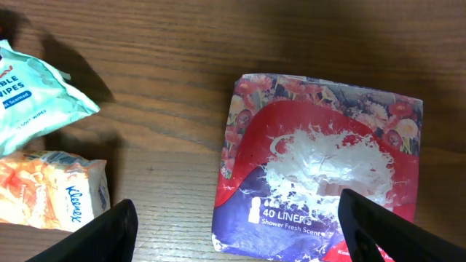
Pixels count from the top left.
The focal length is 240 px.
If the teal packet located at x=42, y=104 and the liner packet located at x=322, y=135 were packed into a tray keeping their left-to-right order from the photo, which end would the teal packet located at x=42, y=104 go in, left or right? left
Someone sharing the camera's viewpoint is told to glance toward the liner packet located at x=322, y=135. With 12 o'clock straight ahead, should they glance nearer 9 o'clock or 3 o'clock? 3 o'clock
